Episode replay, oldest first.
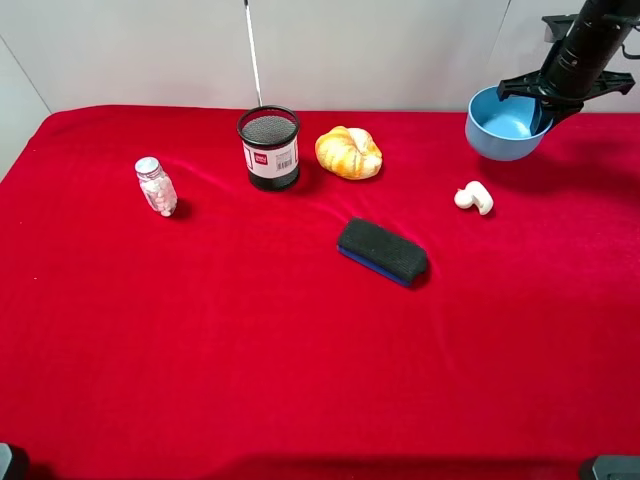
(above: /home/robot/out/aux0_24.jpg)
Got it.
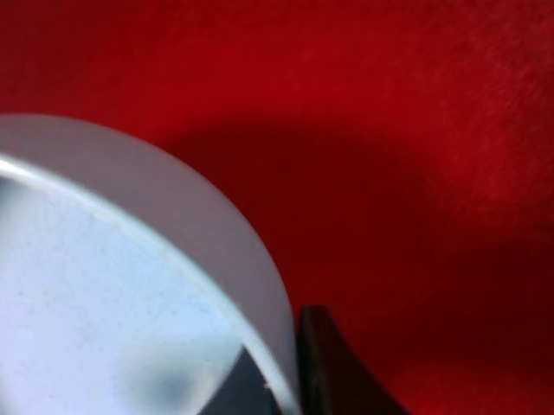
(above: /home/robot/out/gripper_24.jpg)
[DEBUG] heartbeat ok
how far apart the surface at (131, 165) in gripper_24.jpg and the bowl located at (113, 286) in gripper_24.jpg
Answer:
about 0.047 meters
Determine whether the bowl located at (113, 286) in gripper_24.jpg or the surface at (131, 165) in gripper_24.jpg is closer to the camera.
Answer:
the surface at (131, 165) in gripper_24.jpg
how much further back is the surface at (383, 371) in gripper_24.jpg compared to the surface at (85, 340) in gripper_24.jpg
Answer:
about 0.075 meters
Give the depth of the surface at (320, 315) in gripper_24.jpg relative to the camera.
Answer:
about 0.109 meters
